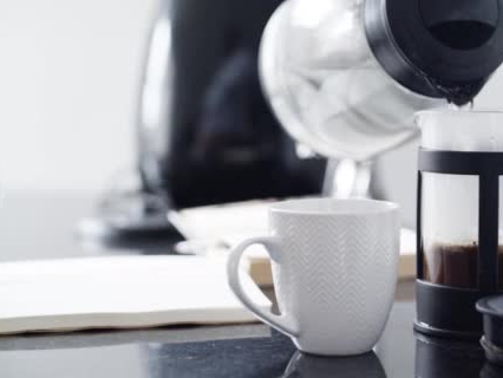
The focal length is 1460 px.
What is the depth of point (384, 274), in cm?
103.1
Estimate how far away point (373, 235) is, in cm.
101.7
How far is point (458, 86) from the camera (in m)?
1.098
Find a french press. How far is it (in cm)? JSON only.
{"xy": [485, 213], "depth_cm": 103.1}
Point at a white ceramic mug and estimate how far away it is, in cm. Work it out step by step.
Position in the image: (328, 272)
Edge pixels: (314, 353), (341, 200)
Span in the image = sqrt((341 - 314)^2 + (353 - 200)^2) = 155 px
True span ≈ 10.8 cm
Depth = focal length * true span / span in the image = 1460 * 10.8 / 155 = 101.7 cm
